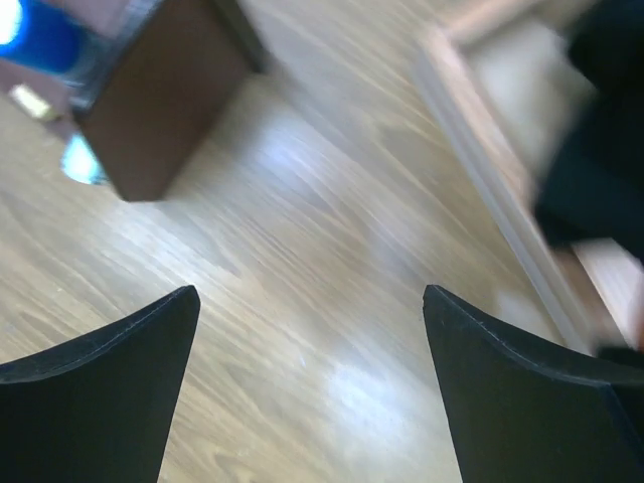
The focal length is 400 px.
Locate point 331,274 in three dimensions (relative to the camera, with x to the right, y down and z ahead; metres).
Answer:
(0.005, 0.023, 0.299)

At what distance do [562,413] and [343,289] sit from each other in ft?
0.78

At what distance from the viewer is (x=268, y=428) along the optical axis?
313 mm

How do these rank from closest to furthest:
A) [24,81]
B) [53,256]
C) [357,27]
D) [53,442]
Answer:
[53,442], [24,81], [357,27], [53,256]

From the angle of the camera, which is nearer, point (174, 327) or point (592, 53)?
point (174, 327)

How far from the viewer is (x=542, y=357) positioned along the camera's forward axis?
3.12 inches

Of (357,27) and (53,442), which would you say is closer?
(53,442)

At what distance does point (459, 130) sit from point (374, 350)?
0.17 meters

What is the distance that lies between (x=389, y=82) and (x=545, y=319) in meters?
0.21

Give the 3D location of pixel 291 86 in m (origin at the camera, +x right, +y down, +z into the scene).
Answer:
(-0.024, -0.114, 0.286)

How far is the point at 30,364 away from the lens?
8.0cm

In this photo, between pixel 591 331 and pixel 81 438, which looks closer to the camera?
pixel 81 438

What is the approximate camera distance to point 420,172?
29.0 centimetres

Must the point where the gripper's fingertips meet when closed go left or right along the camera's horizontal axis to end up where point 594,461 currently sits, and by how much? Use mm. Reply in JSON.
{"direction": "right", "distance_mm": 47}

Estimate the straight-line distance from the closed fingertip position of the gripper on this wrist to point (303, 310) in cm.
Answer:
15.7

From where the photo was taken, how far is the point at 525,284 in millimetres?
296

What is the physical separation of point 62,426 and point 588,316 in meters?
0.27

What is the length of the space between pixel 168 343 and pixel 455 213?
23.0cm

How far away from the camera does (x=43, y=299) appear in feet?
1.00

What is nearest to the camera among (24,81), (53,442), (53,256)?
(53,442)

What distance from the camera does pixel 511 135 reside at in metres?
0.28

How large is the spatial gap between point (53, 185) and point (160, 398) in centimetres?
25.6

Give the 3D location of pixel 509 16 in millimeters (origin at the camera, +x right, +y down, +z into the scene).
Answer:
(112, -138, 237)

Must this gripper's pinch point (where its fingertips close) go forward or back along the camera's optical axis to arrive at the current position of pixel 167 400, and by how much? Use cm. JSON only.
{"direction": "back", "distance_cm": 2.8}

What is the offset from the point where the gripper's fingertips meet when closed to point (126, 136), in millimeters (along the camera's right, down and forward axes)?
(-101, -77, 62)

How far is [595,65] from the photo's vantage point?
214 mm

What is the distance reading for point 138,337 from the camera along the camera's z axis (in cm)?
10.3
